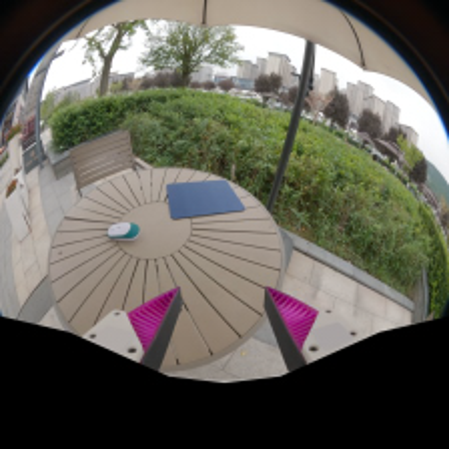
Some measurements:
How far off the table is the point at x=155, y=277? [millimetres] 0 mm
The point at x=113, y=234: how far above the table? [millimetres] 21 mm
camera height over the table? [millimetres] 364 mm
